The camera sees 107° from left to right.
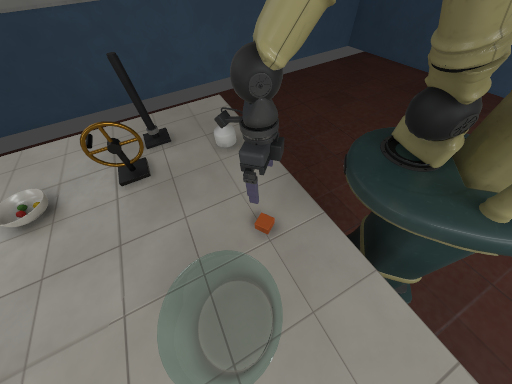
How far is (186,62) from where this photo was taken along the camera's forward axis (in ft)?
10.423

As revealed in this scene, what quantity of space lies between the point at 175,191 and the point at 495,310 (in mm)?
1998

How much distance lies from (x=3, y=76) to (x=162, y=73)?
1855mm

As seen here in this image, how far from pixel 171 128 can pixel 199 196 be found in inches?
21.01

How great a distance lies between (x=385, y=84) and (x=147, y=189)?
386.3 centimetres

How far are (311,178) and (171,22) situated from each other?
302.8 centimetres

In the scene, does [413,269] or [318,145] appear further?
[318,145]

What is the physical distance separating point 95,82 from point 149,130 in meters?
2.968

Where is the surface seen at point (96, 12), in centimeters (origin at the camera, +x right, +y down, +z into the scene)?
(-199.0, -224.0, 239.3)

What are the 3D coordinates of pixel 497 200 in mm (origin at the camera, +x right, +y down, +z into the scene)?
(436, 15, 347)

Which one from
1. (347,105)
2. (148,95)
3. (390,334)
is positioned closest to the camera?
(390,334)

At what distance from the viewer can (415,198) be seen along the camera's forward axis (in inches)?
15.74

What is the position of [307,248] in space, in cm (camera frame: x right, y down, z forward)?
(15.8, 17.4, 58.9)

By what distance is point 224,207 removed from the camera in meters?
0.701

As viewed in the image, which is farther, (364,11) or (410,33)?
(364,11)

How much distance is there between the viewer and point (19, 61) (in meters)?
2.378

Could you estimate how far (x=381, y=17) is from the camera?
3.580 meters

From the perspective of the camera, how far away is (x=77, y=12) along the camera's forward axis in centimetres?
232.7

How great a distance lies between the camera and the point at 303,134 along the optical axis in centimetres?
241.2

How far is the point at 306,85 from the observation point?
325.1 centimetres

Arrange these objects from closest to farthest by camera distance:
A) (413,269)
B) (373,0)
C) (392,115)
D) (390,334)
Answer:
1. (390,334)
2. (413,269)
3. (392,115)
4. (373,0)

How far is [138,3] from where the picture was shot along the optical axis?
2.501 metres
